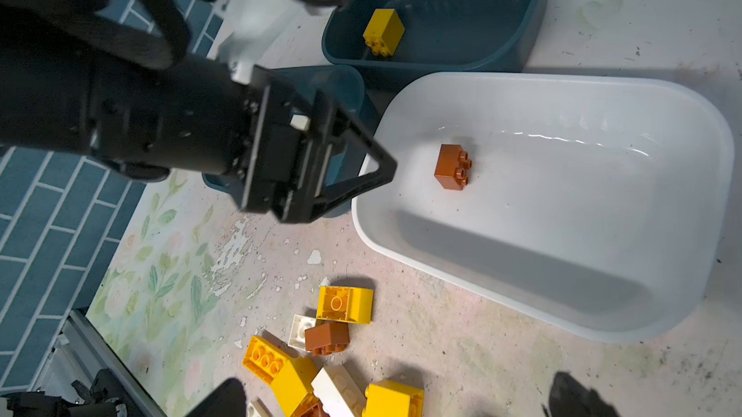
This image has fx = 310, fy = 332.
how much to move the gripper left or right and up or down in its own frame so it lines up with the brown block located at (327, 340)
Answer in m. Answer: left by 0.058 m and down by 0.147 m
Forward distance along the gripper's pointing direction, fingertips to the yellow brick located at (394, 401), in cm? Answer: approx. 9.9 cm
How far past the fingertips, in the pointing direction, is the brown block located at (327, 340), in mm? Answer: approx. 154 mm
